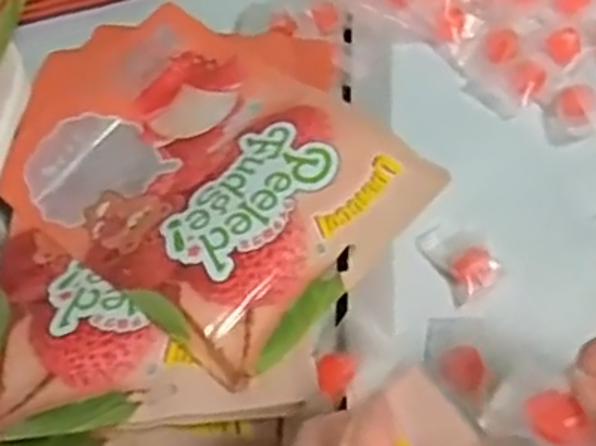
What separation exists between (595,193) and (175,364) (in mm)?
255

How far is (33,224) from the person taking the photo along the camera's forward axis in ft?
1.558

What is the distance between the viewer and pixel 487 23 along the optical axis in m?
0.552

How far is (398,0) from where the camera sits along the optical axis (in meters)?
0.559

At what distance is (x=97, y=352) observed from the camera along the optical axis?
40.9cm

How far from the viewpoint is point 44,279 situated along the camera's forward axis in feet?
1.451

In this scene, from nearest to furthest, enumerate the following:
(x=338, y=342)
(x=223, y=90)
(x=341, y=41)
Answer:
(x=338, y=342)
(x=223, y=90)
(x=341, y=41)

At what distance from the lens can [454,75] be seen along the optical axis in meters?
0.540

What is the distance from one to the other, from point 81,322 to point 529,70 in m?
0.300

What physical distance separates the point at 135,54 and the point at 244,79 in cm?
7.2

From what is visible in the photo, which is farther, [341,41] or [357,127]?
[341,41]

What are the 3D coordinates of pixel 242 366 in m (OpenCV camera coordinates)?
(-0.025, 0.066, 0.396)

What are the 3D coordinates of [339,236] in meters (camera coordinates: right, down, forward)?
(0.021, 0.007, 0.428)

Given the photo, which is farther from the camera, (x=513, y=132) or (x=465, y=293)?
(x=513, y=132)

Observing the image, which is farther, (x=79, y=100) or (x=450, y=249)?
(x=79, y=100)

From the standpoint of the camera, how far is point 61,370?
0.407 meters

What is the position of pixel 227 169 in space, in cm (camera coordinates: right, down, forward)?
(-3.7, -2.9, 45.8)

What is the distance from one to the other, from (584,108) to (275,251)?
0.684 feet

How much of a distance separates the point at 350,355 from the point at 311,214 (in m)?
0.075

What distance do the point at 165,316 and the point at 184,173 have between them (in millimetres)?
95

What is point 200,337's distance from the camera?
1.319ft

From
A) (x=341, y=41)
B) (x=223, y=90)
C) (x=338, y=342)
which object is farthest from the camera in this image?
(x=341, y=41)

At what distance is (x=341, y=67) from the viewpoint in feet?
1.796
